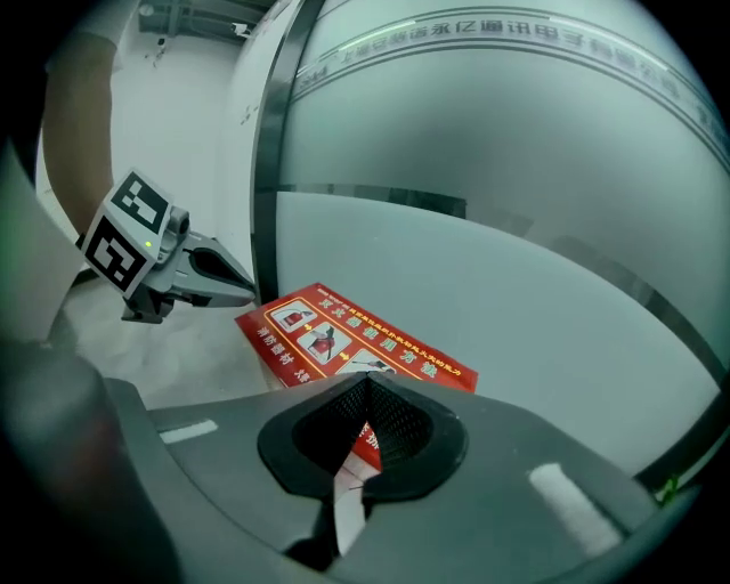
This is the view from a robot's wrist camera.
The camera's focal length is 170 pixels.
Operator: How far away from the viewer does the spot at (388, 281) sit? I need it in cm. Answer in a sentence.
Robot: The camera sees the spot at (388, 281) at a depth of 44.6 cm.
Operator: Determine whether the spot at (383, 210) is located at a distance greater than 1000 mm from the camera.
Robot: No.
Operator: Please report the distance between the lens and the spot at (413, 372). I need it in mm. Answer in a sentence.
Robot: From the viewpoint of this photo, the spot at (413, 372) is 219 mm away.
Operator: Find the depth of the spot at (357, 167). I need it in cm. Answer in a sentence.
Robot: The spot at (357, 167) appears at a camera distance of 40.9 cm.
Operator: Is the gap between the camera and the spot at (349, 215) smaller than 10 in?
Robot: No.
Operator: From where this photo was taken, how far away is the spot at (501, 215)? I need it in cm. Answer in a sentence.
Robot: Seen from the camera, the spot at (501, 215) lies at a depth of 25.3 cm.
